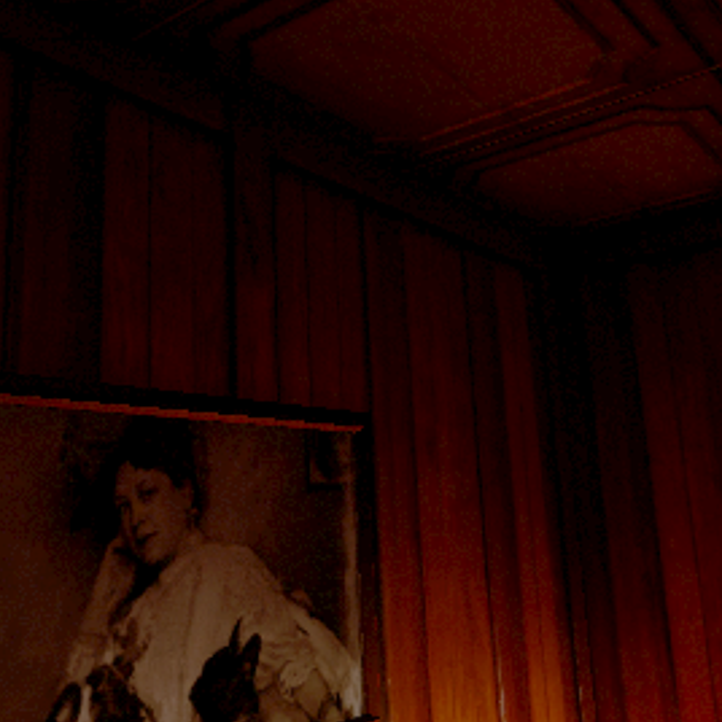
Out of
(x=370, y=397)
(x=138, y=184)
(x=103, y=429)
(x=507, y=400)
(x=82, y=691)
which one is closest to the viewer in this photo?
(x=82, y=691)

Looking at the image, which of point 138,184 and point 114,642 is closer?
point 114,642

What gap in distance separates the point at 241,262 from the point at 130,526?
55cm

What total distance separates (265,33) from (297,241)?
44cm

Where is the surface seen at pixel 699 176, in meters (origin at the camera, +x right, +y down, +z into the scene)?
(0.91, -0.50, 2.29)

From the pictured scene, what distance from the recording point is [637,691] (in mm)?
2513

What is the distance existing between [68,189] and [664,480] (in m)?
1.88

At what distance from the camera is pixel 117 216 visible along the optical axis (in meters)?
1.43

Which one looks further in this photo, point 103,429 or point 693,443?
point 693,443

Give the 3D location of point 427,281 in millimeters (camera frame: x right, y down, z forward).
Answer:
(169, -206, 2189)

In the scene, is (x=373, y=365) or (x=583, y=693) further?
(x=583, y=693)

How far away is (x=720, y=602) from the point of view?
240 cm

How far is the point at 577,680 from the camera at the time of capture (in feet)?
8.27

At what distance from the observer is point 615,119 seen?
6.33ft

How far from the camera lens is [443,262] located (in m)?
2.27

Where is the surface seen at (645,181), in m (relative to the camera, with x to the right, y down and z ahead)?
(0.77, -0.49, 2.31)

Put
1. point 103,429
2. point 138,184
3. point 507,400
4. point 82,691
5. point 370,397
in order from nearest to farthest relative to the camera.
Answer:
point 82,691 → point 103,429 → point 138,184 → point 370,397 → point 507,400

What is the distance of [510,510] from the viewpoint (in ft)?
7.73

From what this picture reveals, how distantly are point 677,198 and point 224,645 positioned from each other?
177 cm

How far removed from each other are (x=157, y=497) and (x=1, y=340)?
355mm

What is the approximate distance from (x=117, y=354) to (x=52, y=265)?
0.57 ft

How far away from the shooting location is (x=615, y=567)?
259cm

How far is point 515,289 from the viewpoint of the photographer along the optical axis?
259cm
